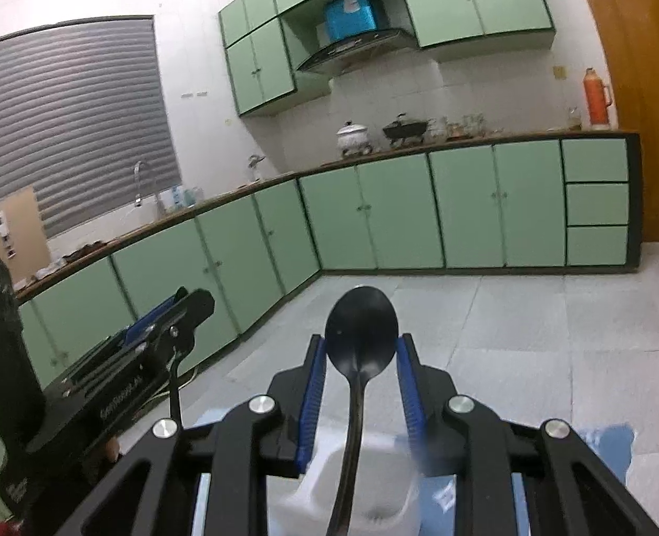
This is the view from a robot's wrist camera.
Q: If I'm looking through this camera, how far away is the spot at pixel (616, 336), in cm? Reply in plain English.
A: Along the camera's viewing axis, the spot at pixel (616, 336) is 89.7 cm out.
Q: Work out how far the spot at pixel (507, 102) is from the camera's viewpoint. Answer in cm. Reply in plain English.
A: The camera is separated from the spot at pixel (507, 102) by 165.4 cm.
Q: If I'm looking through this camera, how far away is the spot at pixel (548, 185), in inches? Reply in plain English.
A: Seen from the camera, the spot at pixel (548, 185) lies at a depth of 51.8 in.
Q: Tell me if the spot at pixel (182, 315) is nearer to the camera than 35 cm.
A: Yes.
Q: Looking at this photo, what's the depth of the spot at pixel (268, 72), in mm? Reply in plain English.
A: The spot at pixel (268, 72) has a depth from the camera of 2056 mm.
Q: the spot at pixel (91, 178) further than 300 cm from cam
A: No.
